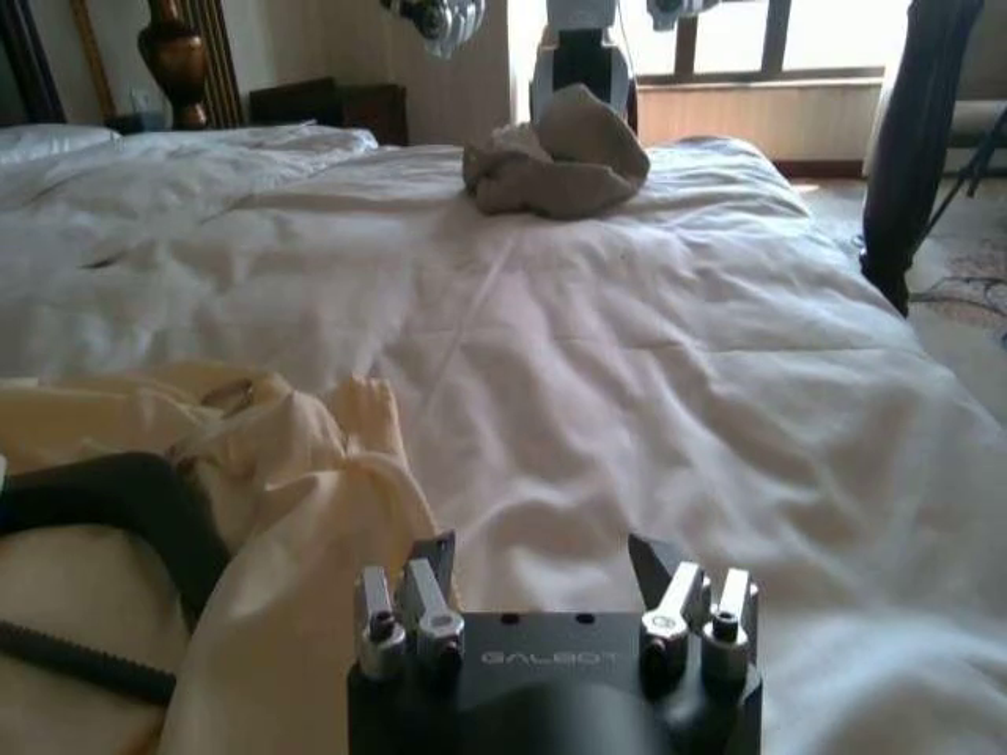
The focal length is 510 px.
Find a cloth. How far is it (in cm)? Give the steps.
Pixel: (568, 165)
Endpoints: (483, 211), (627, 125)
Apparent size = √((627 − 483)² + (211 − 125)²) = 168 px
Actual size ≈ 29.1 cm
Depth = focal length × actual size / apparent size = 510 × 29.1 / 168 = 88.3 cm
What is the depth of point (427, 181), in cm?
108.1
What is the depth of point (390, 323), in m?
0.534
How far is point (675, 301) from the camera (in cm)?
52.2
